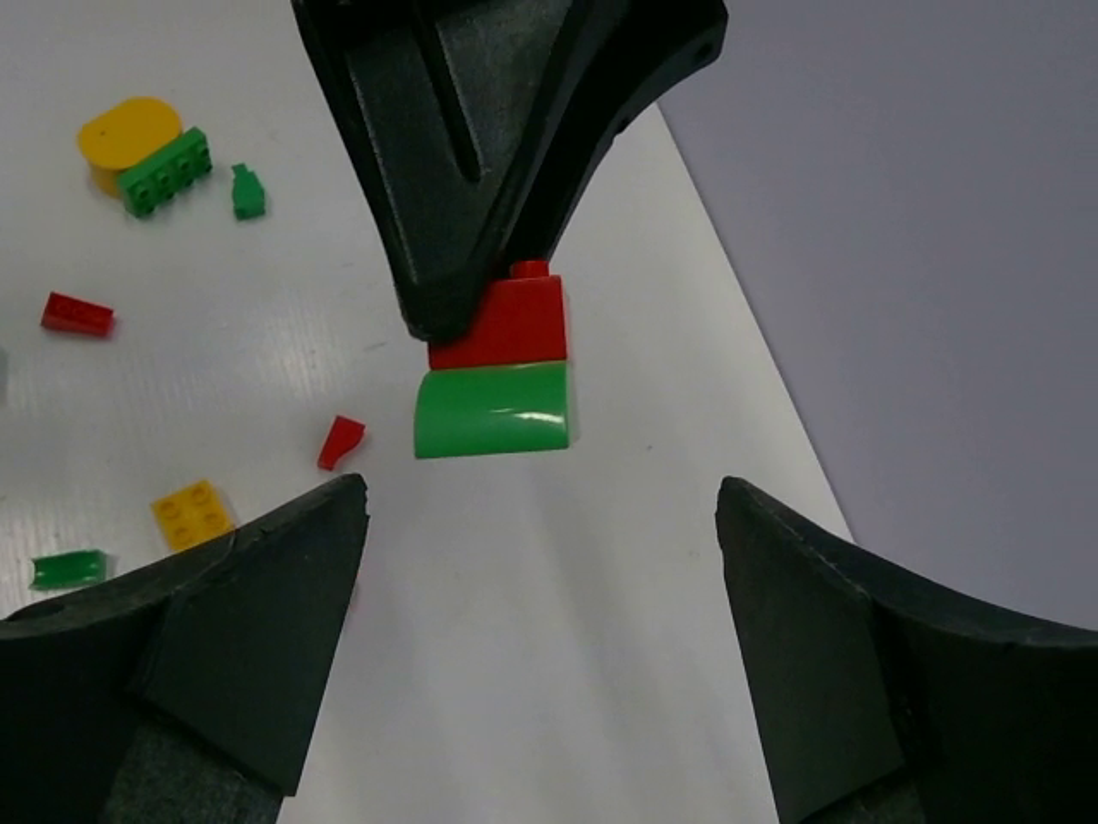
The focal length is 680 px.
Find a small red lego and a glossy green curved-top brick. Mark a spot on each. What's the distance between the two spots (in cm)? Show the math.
Small red lego: at (345, 436), depth: about 41.6 cm
Glossy green curved-top brick: at (489, 411), depth: about 13.9 cm
Offset across the image: about 12.0 cm
Depth offset = 41.6 - 13.9 = 27.7 cm
Distance = sqrt(offset across the image^2 + depth offset^2) = sqrt(12.0^2 + 27.7^2) = 30.2 cm
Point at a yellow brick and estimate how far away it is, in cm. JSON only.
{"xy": [193, 515], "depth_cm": 36.8}
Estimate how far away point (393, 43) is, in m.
0.146
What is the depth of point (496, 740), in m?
0.399
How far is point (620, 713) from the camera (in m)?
0.429
